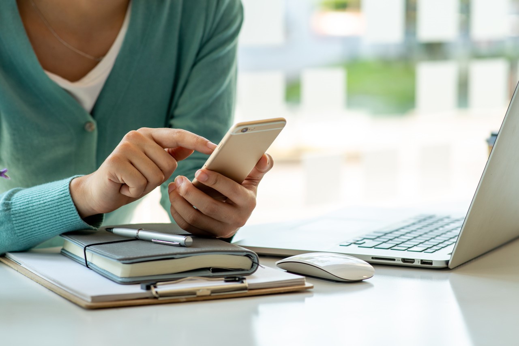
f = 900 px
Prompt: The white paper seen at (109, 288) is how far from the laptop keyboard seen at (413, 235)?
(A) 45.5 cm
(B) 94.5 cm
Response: (A) 45.5 cm

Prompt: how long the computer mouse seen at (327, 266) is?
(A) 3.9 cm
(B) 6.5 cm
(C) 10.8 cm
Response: (C) 10.8 cm

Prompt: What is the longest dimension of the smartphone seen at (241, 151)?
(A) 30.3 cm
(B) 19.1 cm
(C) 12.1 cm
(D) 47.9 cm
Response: (C) 12.1 cm

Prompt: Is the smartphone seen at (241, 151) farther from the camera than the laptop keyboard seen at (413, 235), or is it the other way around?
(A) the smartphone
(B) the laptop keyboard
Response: (B) the laptop keyboard

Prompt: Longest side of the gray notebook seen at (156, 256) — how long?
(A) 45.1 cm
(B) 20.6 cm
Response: (B) 20.6 cm

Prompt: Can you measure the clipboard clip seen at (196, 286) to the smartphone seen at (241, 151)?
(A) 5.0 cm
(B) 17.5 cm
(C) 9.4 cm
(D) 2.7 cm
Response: (B) 17.5 cm

